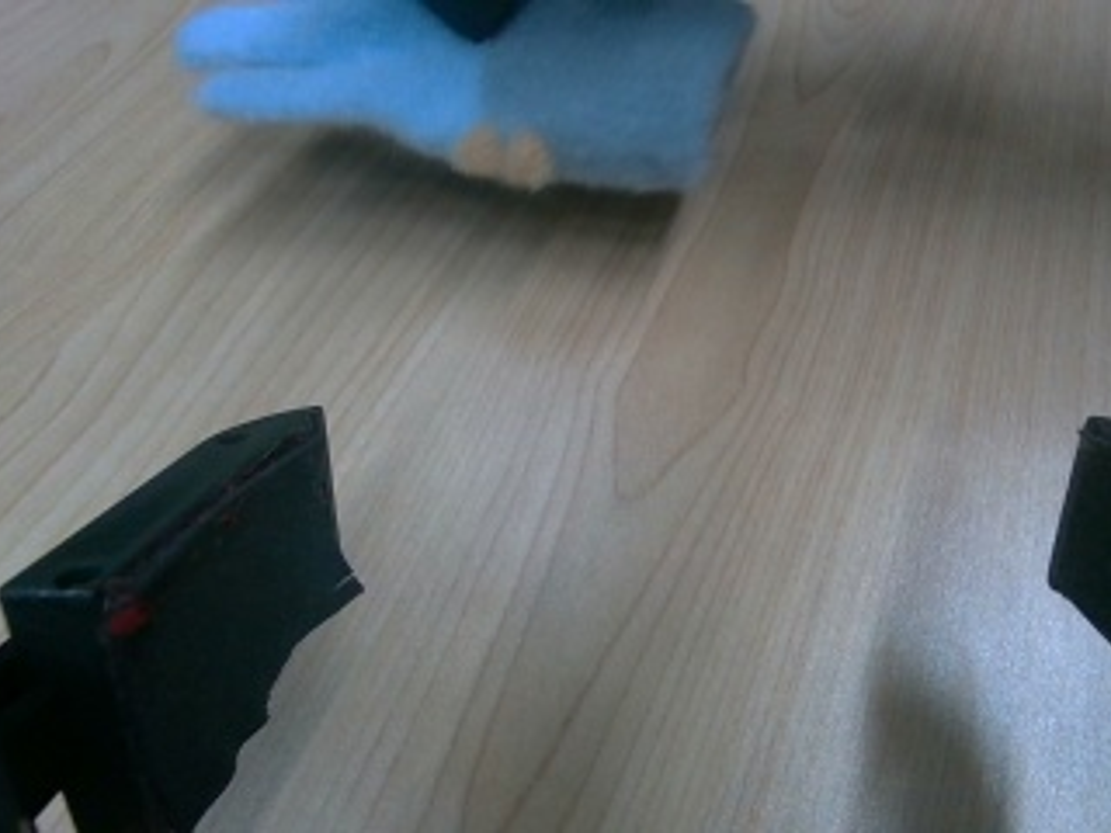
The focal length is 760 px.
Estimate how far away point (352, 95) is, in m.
0.16
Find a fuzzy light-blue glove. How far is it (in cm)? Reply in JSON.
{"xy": [578, 102], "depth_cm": 15.7}
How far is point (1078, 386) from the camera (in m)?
0.14
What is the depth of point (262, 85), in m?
0.17
